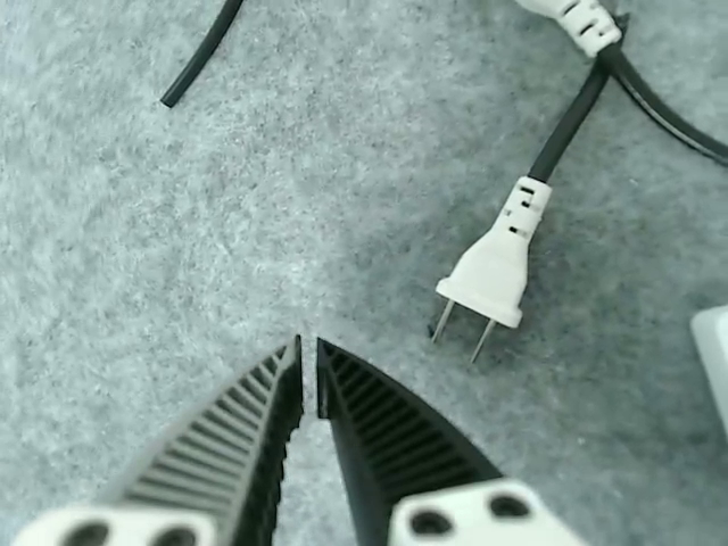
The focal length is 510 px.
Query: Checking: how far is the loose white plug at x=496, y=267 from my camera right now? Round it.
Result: Around 5 inches.
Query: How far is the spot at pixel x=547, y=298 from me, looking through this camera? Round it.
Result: Around 5 inches.
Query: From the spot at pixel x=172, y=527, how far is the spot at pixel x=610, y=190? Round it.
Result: Around 5 inches.
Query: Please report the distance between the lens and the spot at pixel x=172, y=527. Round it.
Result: Around 3 inches.
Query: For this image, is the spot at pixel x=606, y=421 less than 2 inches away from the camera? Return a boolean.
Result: False
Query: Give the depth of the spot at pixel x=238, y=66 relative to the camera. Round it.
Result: Around 6 inches.
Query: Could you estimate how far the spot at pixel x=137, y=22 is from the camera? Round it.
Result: Around 7 inches.
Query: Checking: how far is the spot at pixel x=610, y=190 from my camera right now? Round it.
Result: Around 5 inches.
